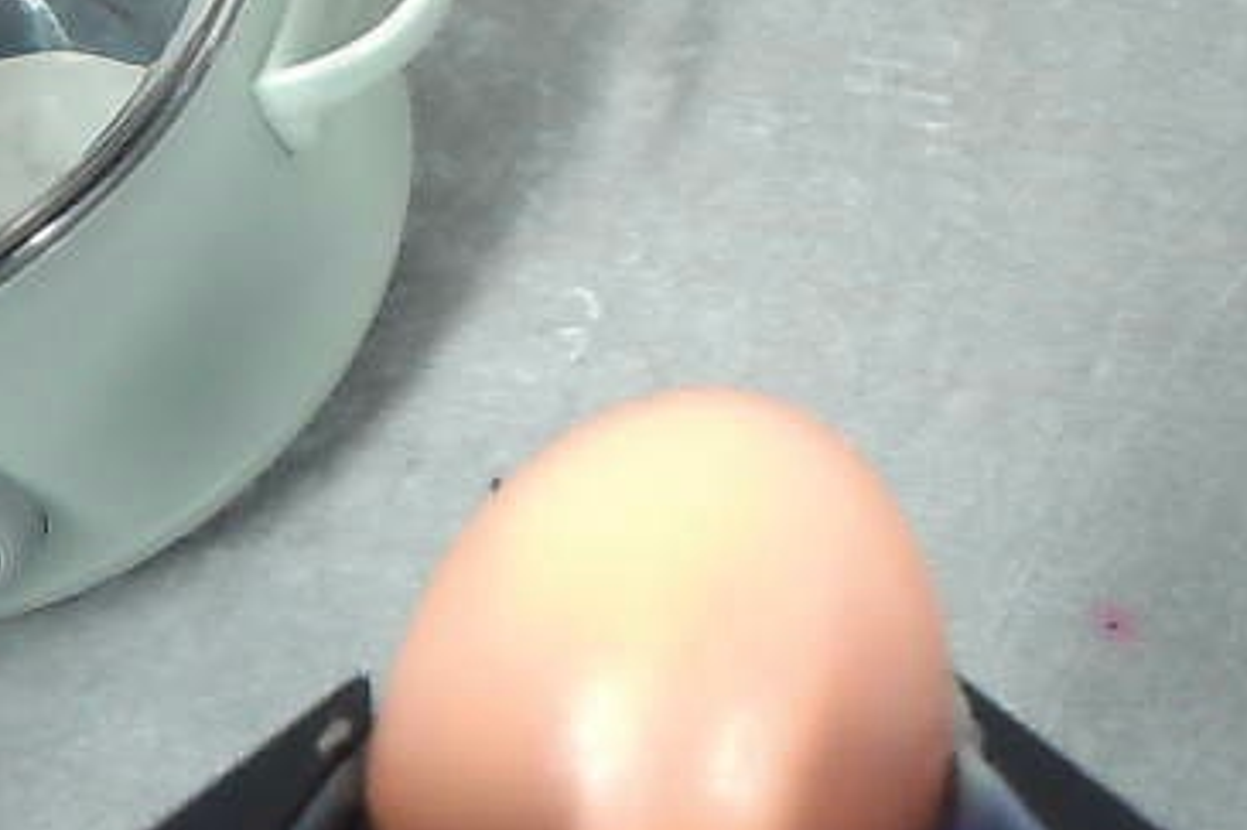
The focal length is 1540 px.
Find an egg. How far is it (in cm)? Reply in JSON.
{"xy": [661, 763], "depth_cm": 9.4}
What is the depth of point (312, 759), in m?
0.109
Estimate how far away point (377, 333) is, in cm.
43.0
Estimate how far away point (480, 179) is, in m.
0.449
